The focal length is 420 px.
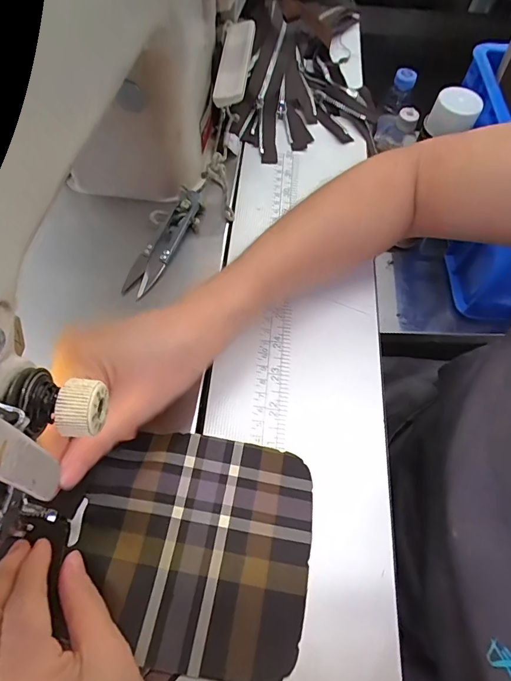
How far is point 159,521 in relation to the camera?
23.9 cm

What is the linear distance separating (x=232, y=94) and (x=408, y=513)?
37.2 centimetres

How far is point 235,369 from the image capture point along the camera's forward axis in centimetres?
28.7

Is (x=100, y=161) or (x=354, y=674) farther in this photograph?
(x=100, y=161)

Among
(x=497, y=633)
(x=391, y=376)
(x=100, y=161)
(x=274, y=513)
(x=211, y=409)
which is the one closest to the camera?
(x=497, y=633)

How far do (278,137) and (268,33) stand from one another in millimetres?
145

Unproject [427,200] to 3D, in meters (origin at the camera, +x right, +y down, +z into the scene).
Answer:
(0.120, -0.098, 0.291)

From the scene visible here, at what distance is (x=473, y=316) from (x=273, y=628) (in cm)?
54.1

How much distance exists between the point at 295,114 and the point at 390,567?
40.3 centimetres

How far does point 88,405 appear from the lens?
137 mm

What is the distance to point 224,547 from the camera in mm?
235

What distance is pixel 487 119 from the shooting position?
57.4cm

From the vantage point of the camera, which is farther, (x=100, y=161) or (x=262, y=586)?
(x=100, y=161)

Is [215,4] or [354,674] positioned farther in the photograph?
[215,4]

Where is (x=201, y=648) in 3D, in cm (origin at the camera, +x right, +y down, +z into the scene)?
(-2.8, 15.7, 21.1)

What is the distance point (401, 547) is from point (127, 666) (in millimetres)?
259

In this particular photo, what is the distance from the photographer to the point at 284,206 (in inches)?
14.32

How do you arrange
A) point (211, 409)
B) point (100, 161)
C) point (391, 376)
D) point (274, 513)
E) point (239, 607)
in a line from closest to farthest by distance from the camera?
1. point (239, 607)
2. point (274, 513)
3. point (211, 409)
4. point (100, 161)
5. point (391, 376)

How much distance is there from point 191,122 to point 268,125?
103 millimetres

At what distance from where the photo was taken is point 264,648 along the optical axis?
0.215m

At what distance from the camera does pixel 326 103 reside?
16.71 inches

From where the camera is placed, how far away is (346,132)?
0.416 metres

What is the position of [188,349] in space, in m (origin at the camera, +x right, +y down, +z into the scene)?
(-0.036, 0.005, 0.227)
